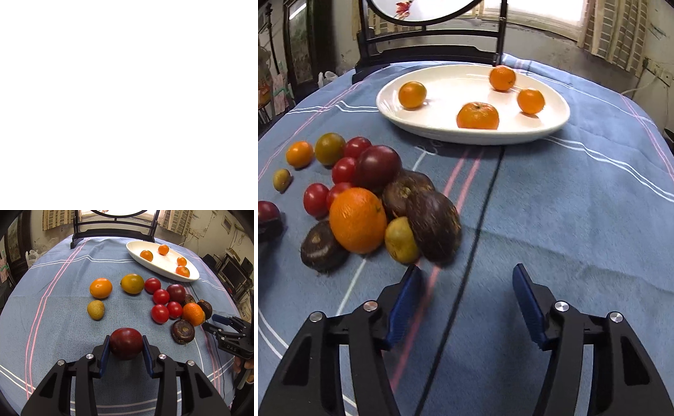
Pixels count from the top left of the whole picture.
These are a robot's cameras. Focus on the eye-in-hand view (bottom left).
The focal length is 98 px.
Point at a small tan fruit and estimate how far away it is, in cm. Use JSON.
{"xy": [95, 309], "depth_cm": 12.7}
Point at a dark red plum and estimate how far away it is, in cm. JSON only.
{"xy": [126, 346], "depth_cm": 8.9}
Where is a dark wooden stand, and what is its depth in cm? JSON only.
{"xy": [114, 232], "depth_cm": 31.7}
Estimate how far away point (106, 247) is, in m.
0.29
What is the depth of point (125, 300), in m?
0.17
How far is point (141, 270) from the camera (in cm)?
22.3
